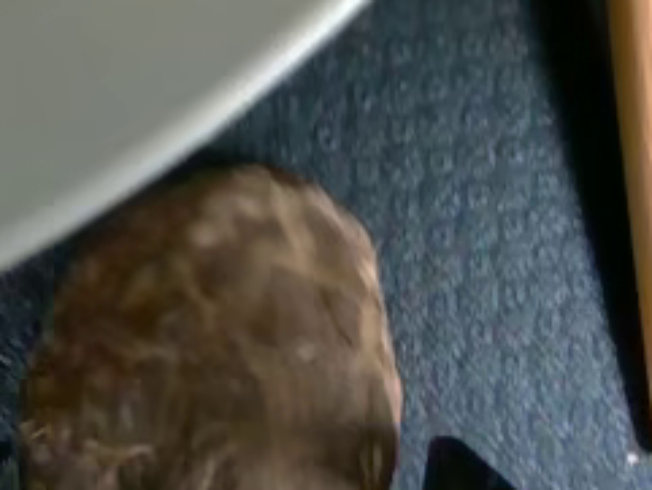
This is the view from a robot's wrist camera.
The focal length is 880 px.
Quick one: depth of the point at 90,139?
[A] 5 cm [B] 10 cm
[A]

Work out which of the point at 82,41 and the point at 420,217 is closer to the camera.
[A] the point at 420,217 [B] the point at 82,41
[B]

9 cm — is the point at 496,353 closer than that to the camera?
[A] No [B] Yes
[A]

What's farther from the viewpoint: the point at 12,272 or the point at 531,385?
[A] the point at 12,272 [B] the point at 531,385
[B]

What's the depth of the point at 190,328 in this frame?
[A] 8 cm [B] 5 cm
[A]

